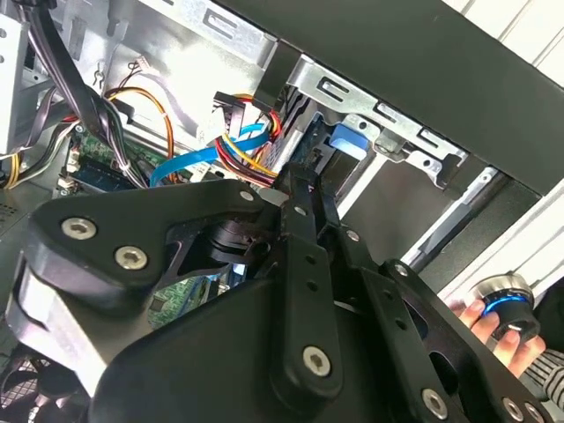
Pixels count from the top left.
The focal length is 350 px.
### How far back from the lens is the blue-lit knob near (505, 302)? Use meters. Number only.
0.387

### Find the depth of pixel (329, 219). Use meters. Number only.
0.133

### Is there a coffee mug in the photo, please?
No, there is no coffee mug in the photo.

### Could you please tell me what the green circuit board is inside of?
The green circuit board is inside the open metal computer case.

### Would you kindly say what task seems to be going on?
Working on a computer's internal parts

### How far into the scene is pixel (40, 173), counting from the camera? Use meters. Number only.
0.318

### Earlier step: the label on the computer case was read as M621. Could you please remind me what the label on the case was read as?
M621

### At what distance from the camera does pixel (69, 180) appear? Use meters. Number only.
0.310

